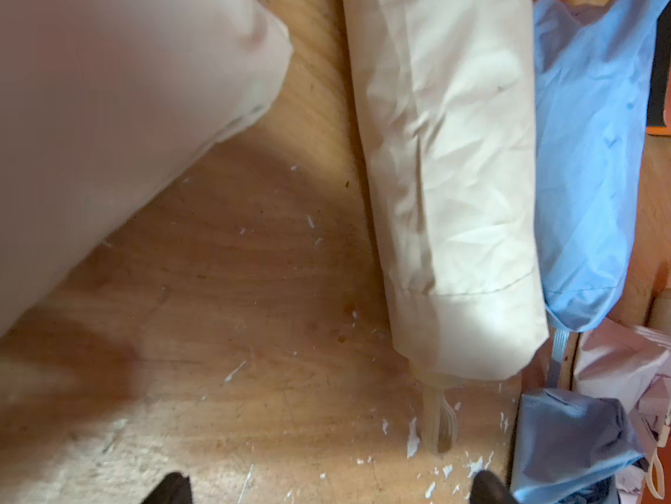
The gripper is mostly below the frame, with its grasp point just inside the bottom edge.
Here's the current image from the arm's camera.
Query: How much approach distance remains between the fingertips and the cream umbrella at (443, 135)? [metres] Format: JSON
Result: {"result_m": 0.052}
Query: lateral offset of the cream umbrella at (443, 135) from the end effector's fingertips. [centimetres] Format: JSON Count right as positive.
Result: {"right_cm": 3.1}
